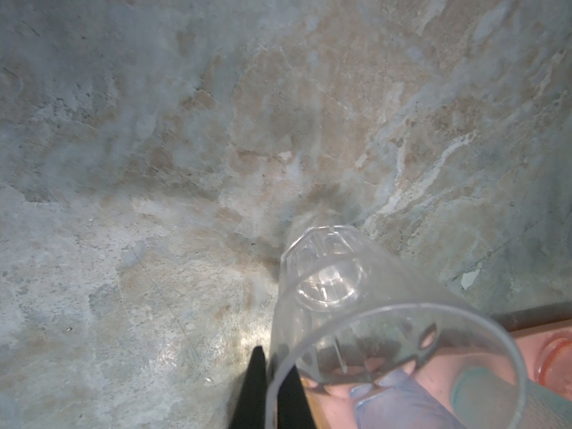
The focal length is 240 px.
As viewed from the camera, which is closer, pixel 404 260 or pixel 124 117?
pixel 124 117

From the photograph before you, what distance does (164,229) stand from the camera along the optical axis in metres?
0.142

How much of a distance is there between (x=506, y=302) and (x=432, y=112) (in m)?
0.186

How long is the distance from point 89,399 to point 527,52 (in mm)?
385

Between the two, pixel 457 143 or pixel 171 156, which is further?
pixel 457 143

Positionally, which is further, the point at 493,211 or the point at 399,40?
the point at 493,211

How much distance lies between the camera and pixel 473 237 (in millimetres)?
213

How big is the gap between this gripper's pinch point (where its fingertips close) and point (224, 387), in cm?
10.9

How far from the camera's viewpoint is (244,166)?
0.492 feet

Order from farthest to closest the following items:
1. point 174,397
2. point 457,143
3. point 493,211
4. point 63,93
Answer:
point 493,211, point 457,143, point 174,397, point 63,93

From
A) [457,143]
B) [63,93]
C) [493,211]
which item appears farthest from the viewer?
[493,211]

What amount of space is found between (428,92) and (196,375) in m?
0.247

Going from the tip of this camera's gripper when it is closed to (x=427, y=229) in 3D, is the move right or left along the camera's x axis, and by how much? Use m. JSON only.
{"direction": "right", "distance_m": 0.117}

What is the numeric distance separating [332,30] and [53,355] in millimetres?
252

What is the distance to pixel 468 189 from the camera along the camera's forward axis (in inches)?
8.00

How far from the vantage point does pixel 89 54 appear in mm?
118

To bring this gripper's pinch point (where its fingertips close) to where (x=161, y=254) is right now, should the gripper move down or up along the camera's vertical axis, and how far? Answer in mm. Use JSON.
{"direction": "up", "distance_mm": 29}

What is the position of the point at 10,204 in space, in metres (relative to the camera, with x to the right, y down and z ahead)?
(-0.148, -0.005, 0.118)

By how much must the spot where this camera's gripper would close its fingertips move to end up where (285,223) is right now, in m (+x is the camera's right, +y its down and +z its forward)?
(0.006, -0.046, 0.070)

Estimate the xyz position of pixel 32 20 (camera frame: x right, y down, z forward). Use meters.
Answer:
(-0.124, -0.088, 0.109)

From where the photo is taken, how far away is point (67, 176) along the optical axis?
0.124 m

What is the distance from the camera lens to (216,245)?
0.153 metres

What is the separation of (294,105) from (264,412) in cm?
14.5

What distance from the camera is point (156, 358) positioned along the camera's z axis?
15.4cm

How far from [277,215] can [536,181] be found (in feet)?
0.752

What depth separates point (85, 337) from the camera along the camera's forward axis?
0.456 feet

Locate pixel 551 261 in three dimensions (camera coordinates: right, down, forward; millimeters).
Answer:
(250, 42, 246)
